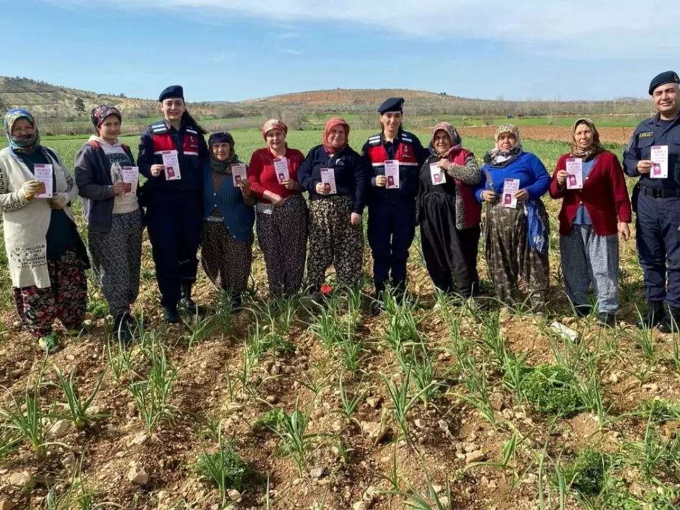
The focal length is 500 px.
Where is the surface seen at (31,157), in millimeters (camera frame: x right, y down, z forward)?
(-2558, -806, 4183)

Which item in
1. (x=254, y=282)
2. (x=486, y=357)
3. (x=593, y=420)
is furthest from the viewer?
(x=254, y=282)

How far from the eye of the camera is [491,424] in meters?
3.10

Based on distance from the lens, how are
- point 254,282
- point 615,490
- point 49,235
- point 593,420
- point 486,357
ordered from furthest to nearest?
point 254,282
point 49,235
point 486,357
point 593,420
point 615,490

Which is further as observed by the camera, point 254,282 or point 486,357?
point 254,282

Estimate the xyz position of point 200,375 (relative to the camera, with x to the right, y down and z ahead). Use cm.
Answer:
(-107, 93, 384)

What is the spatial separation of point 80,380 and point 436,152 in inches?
141

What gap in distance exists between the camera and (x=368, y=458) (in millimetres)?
2918

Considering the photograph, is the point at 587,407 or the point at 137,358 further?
the point at 137,358

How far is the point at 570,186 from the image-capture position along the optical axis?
408cm

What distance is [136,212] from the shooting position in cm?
459

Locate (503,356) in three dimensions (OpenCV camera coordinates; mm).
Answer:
(1184, 733, 3552)

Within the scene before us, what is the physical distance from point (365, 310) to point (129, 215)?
94.6 inches

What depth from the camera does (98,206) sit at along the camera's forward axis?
4298mm

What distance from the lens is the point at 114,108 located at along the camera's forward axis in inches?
170

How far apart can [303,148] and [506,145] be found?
87.5ft

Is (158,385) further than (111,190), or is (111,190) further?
(111,190)

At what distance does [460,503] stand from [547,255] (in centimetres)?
255

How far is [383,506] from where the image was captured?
102 inches

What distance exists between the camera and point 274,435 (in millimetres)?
3169

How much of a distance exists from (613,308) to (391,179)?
7.55 ft

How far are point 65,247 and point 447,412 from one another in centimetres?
349

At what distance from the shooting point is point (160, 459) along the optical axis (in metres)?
2.92
